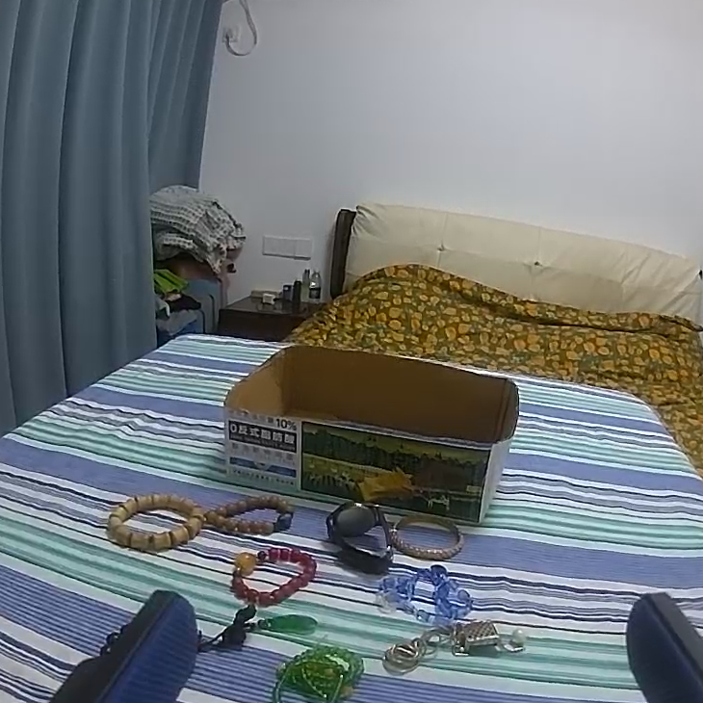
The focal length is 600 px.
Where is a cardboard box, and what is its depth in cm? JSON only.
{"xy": [427, 446], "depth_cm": 56.3}
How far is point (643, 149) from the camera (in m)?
2.330
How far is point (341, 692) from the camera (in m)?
0.360
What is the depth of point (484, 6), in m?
2.170
